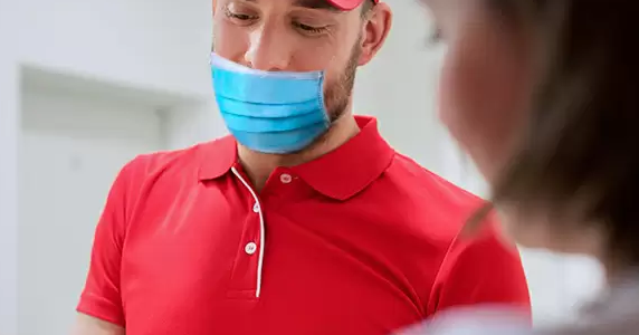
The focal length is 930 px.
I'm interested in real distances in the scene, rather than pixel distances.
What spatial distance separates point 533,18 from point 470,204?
777 mm

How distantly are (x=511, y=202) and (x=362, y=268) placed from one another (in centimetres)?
68

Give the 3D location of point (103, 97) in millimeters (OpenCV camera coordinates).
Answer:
(-650, -210, 2818)

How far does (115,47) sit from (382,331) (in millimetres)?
1841

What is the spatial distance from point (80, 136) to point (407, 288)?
1.88m

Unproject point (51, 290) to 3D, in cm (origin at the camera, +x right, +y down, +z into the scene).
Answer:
(-75, 34, 262)

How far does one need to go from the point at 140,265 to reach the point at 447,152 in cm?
234

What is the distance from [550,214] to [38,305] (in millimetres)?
2368

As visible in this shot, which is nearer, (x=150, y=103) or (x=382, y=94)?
(x=150, y=103)

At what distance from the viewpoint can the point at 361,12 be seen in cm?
122

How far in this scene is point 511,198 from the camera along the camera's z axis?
41 cm

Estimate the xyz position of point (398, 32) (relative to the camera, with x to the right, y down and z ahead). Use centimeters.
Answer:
(31, -53, 368)

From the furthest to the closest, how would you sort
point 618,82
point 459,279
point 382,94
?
point 382,94, point 459,279, point 618,82

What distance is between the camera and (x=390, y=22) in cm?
130

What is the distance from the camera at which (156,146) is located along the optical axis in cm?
301

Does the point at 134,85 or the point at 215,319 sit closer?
the point at 215,319

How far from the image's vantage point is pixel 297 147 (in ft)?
3.90

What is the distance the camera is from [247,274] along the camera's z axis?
1094 mm

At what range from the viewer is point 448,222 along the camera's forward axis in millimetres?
1115

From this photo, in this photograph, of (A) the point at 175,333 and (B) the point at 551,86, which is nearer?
(B) the point at 551,86

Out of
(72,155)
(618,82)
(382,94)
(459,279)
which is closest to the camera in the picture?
(618,82)

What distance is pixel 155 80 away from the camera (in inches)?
111

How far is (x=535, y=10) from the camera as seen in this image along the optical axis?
0.40m
